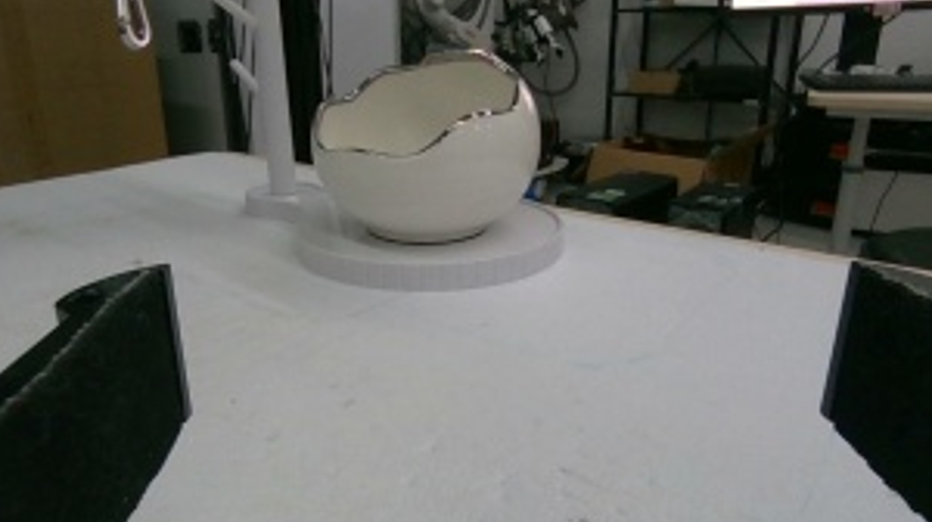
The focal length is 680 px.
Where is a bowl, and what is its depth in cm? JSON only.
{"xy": [414, 178], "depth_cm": 35.0}
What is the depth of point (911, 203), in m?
1.657
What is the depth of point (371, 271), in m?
0.363
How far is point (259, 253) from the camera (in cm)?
42.4
